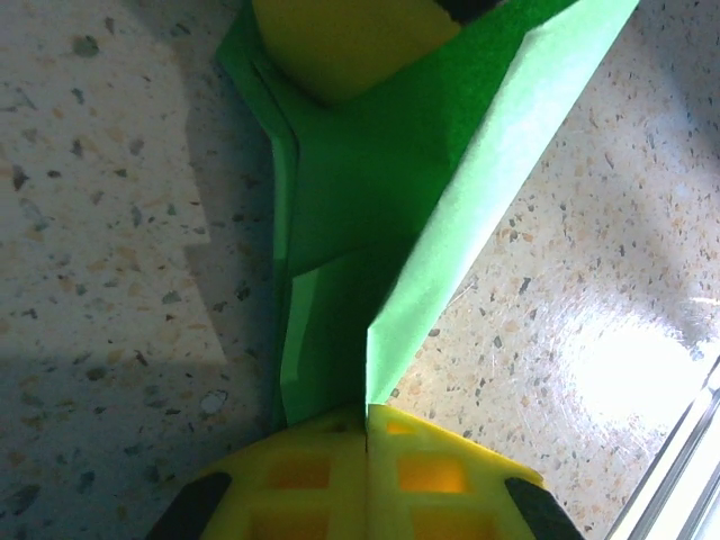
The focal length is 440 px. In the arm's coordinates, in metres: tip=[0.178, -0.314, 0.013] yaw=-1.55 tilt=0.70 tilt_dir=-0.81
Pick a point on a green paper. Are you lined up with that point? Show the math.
Green paper: pixel (421, 162)
Where the gripper would land if lowered vertically: (357, 424)
Offset right in the image ≈ 0.012 m
Offset up in the image ≈ 0.058 m
Image right, in the arm's axes = (cos(yaw), sin(yaw)) = (cos(-1.55), sin(-1.55)) = (0.021, -1.000)
Image up, in the arm's axes = (-sin(yaw), cos(yaw)) = (1.000, 0.021)
Move = offset right * image right + offset up * image up = 0.012 * (0.021, -1.000) + 0.058 * (1.000, 0.021) = (0.058, -0.011) m
Target = tip + move = (0.178, -0.314) + (0.058, -0.011) = (0.236, -0.325) m
Length of the move = sqrt(0.058^2 + (-0.011)^2) = 0.059 m
Lined up (within 0.02 m)? 0.059 >= 0.02, so no
